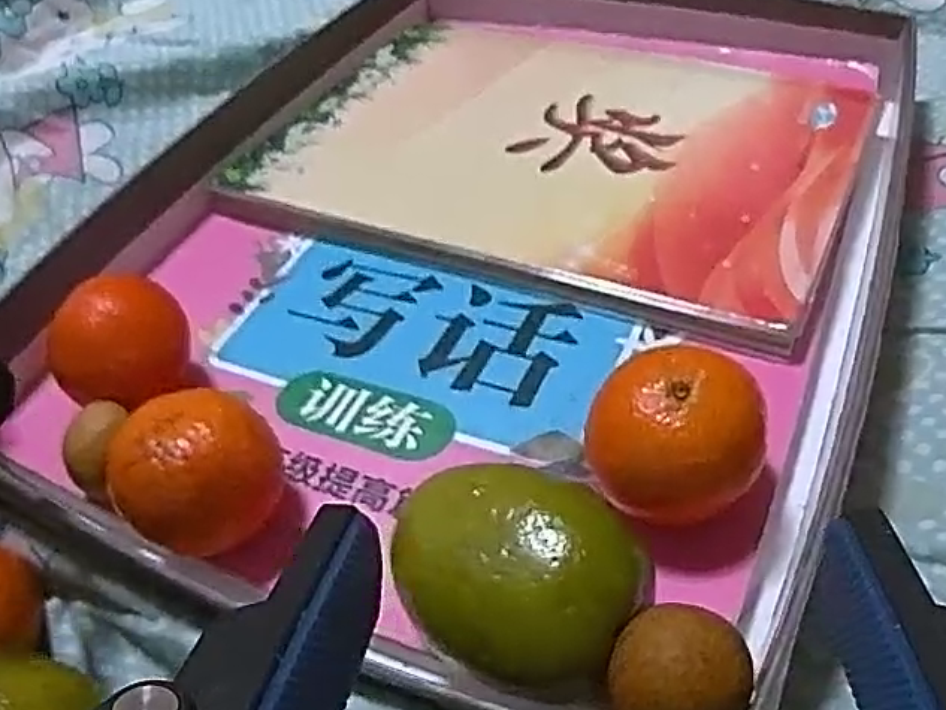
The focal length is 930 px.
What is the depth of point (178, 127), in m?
0.346
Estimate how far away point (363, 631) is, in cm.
10.8
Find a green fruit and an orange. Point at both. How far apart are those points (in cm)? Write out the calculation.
Green fruit: at (516, 568), depth ≈ 15.4 cm
Orange: at (682, 420), depth ≈ 18.5 cm
Difference in the image plane ≈ 3.8 cm
Depth difference = 18.5 − 15.4 = 3.1 cm
Total distance = √(difference in the image plane² + depth difference²) = √(3.8² + 3.1²) = 4.9 cm
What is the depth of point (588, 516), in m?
0.161
